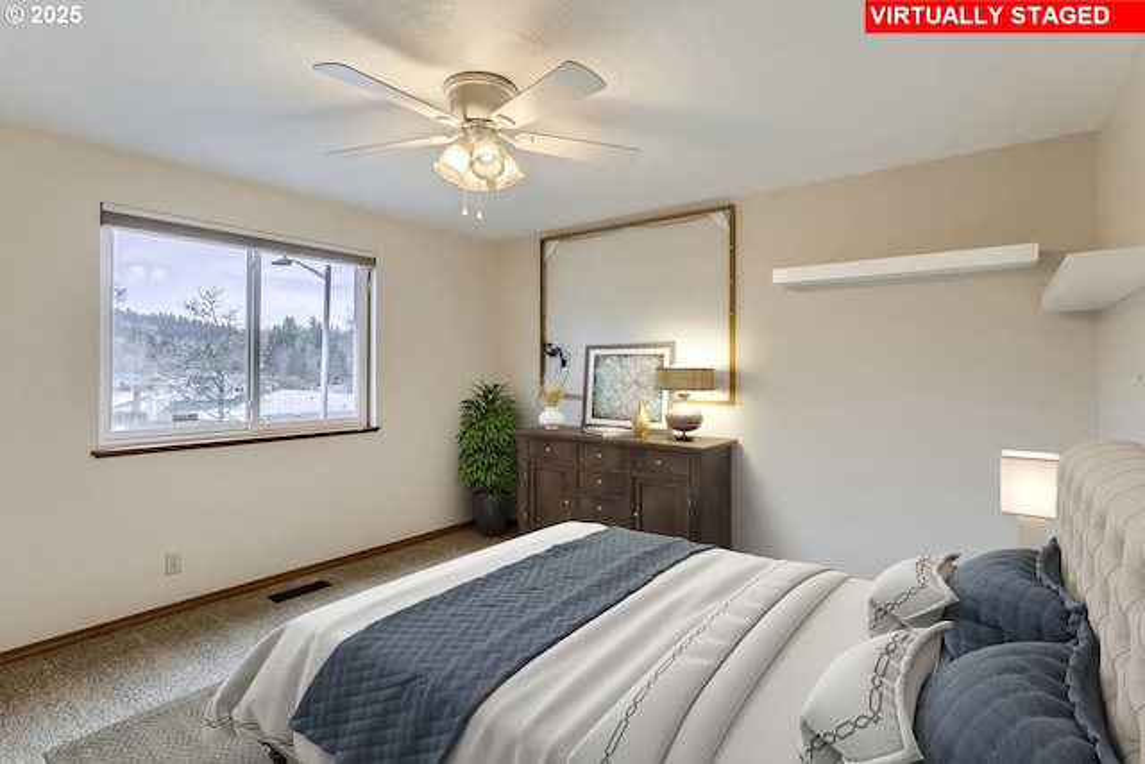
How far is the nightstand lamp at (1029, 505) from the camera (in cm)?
216.2
